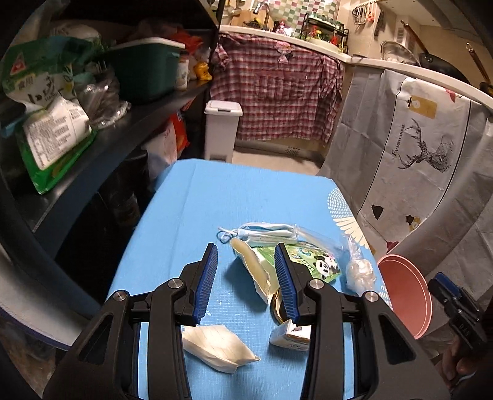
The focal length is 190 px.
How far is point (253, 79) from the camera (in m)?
0.945
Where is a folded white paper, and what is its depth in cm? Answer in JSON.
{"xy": [219, 345], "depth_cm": 15.5}
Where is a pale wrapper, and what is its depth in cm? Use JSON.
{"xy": [253, 268], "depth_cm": 21.1}
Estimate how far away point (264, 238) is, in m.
0.292
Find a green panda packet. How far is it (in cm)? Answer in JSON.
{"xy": [320, 265], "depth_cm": 26.4}
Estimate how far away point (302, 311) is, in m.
0.062
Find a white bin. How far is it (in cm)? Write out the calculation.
Location: (222, 132)
Edge pixels: (205, 128), (236, 132)
Apparent size = √((236 - 205)² + (132 - 128)²) = 31 px
True size ≈ 16.3 cm
Distance = focal length × true size / apparent size = 190 × 16.3 / 31 = 99.9 cm
